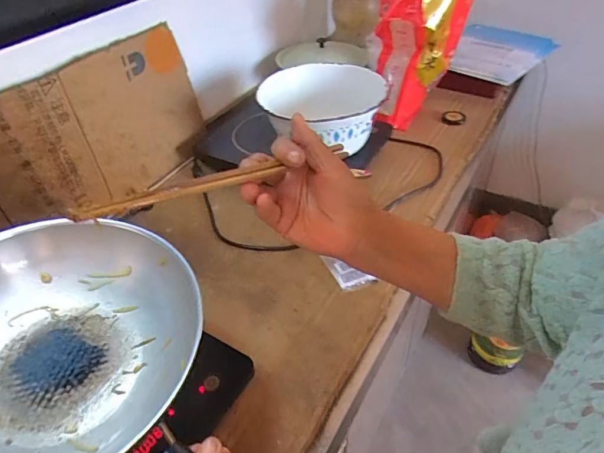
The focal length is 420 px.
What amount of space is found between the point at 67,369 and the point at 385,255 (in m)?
0.39

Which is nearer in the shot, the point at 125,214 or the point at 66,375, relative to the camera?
the point at 66,375

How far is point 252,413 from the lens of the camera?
52.5 centimetres

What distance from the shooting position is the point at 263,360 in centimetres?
57.8

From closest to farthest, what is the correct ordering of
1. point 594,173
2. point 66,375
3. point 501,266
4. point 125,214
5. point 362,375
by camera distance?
1. point 501,266
2. point 66,375
3. point 362,375
4. point 125,214
5. point 594,173

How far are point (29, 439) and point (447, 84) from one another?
1.12 m

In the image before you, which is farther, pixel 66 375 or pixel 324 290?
pixel 324 290

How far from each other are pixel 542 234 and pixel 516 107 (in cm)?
53.9

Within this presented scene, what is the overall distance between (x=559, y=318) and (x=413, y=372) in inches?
42.68

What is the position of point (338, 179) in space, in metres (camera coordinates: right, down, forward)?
(0.030, -0.039, 0.341)

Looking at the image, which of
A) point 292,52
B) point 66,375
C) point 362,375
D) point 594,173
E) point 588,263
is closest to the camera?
point 588,263

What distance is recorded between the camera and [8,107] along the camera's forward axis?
0.64 m

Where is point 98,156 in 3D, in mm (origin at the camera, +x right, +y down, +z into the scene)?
(-386, -132, 795)

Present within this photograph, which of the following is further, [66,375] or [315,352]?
[315,352]

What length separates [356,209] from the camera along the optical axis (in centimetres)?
34.3

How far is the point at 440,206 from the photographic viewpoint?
2.612 feet

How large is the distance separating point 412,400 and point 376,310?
0.83 m

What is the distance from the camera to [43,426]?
16.95 inches

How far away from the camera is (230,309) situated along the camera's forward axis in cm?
65.3

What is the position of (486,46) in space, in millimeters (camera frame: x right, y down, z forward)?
(499, -488, 1136)

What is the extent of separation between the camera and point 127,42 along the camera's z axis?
2.599ft

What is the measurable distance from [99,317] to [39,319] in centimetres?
7.1

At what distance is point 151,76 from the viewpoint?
87.1cm
